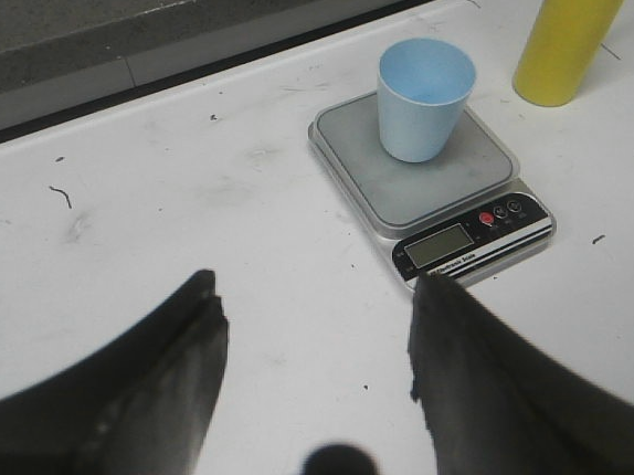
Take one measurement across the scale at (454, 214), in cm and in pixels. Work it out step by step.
True size: about 14.3 cm
Opposite edges: (365, 224), (497, 138)
Size in pixels = sqrt((497 - 365)^2 + (224 - 138)^2) = 158 px
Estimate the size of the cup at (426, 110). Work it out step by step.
True size: about 9.7 cm
Opposite edges: (426, 39), (426, 159)
Size in pixels = 159 - 39 = 120 px
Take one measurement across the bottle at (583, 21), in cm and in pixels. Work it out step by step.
True size: about 6.1 cm
Opposite edges: (543, 2), (606, 32)
Size in pixels = sqrt((606 - 543)^2 + (32 - 2)^2) = 70 px
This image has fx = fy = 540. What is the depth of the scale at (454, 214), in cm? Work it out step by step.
Distance = focal length * true size / size in pixels = 540 * 14.3 / 158 = 48.9 cm
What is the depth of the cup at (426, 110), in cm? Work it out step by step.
Distance = focal length * true size / size in pixels = 540 * 9.7 / 120 = 43.6 cm
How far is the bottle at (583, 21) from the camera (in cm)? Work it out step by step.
Distance = focal length * true size / size in pixels = 540 * 6.1 / 70 = 47.1 cm
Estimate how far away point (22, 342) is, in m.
0.40
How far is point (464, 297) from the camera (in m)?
0.10
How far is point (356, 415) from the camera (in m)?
0.38
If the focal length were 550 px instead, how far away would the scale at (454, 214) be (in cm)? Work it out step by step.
Distance = focal length * true size / size in pixels = 550 * 14.3 / 158 = 49.8 cm
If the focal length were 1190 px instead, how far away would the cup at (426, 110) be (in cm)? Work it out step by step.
Distance = focal length * true size / size in pixels = 1190 * 9.7 / 120 = 96.2 cm
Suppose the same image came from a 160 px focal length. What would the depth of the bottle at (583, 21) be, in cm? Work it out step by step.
Distance = focal length * true size / size in pixels = 160 * 6.1 / 70 = 13.9 cm
